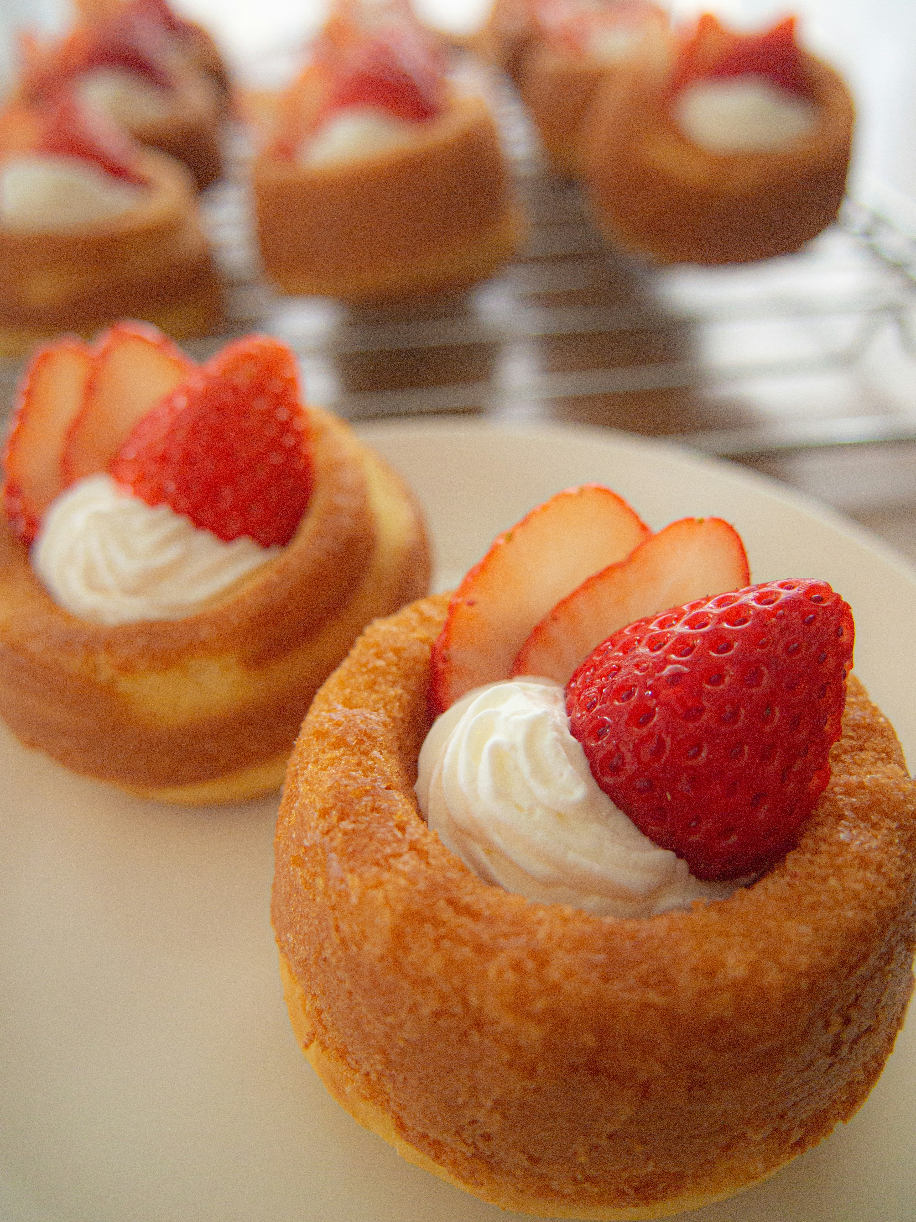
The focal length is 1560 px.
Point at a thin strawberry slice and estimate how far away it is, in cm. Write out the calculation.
Pixel: (637, 592)
Opposite edges: (512, 667), (736, 533)
Span in the image = sqrt((736 - 512)^2 + (667 - 533)^2) = 261 px
True span: about 3.2 cm
Depth = focal length * true span / span in the image = 1560 * 3.2 / 261 = 19.1 cm
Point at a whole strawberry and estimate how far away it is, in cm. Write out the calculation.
Pixel: (718, 721)
Opposite edges: (642, 829), (816, 582)
Span in the image = sqrt((816 - 642)^2 + (829 - 582)^2) = 302 px
True span: about 3.3 cm
Depth = focal length * true span / span in the image = 1560 * 3.3 / 302 = 17.0 cm
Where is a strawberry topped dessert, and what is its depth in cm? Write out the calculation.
Pixel: (720, 145)
Opposite edges: (588, 185), (851, 107)
Span in the image = sqrt((851 - 588)^2 + (185 - 107)^2) = 274 px
True span: about 6.0 cm
Depth = focal length * true span / span in the image = 1560 * 6.0 / 274 = 34.2 cm
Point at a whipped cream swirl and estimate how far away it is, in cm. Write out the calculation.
Pixel: (541, 808)
Opposite edges: (436, 720), (666, 910)
Span in the image = sqrt((666 - 436)^2 + (910 - 720)^2) = 298 px
True span: about 3.3 cm
Depth = focal length * true span / span in the image = 1560 * 3.3 / 298 = 17.3 cm
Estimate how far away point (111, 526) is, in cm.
22.8
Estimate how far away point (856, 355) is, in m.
0.35
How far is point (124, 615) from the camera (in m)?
0.22
